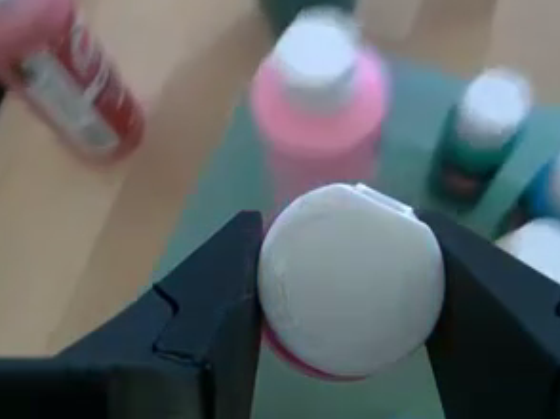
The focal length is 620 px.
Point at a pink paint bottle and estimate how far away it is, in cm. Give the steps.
Location: (353, 282)
Edge pixels: (351, 185), (351, 379)
Size in pixels = 379 - 185 = 194 px
Physical size ~ 2.7 cm
Depth = focal length * physical size / size in pixels = 620 * 2.7 / 194 = 8.6 cm
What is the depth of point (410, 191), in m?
0.346
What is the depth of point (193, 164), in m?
0.365
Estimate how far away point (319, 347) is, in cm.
8.6
